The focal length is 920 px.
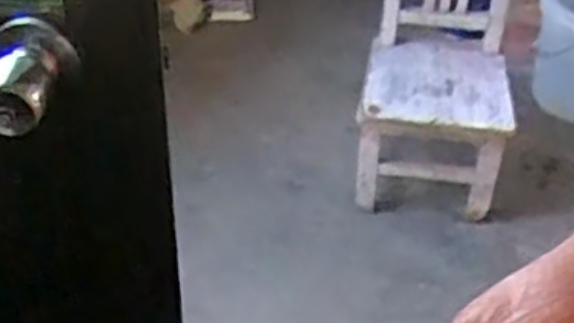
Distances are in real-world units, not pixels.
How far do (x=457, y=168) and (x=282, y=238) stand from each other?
369mm

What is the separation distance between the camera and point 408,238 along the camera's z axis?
1.903m

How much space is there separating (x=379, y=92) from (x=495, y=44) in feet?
0.866

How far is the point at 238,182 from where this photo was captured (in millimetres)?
1986

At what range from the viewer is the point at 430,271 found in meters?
1.859

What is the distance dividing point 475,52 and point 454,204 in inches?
12.02

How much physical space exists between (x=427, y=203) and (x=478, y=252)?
0.145 m

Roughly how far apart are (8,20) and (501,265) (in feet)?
4.718

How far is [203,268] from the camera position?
175.5cm

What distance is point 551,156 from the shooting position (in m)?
2.069

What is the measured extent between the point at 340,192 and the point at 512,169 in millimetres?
366

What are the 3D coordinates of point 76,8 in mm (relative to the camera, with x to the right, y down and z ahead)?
(-162, -118, 697)

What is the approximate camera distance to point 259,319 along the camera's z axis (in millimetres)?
1729

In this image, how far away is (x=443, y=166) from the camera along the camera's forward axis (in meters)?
1.832

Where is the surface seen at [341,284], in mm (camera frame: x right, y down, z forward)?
(105, 239, 1828)

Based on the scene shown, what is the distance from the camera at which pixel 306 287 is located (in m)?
1.814

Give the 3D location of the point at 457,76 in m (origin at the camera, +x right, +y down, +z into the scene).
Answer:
(0.326, -0.163, 1.818)

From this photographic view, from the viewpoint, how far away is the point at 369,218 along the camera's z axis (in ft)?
6.292
